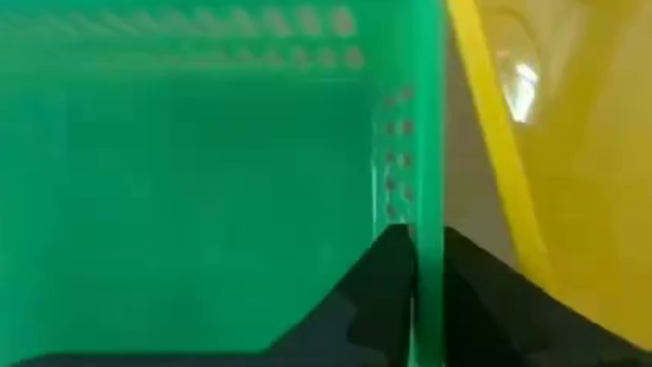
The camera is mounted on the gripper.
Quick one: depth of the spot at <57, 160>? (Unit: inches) 6.6
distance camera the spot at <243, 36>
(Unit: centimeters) 12.8
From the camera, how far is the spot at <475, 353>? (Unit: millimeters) 72
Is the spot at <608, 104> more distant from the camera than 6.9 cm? yes
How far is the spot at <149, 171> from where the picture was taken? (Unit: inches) 6.4
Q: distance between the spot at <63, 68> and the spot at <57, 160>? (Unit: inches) 1.1
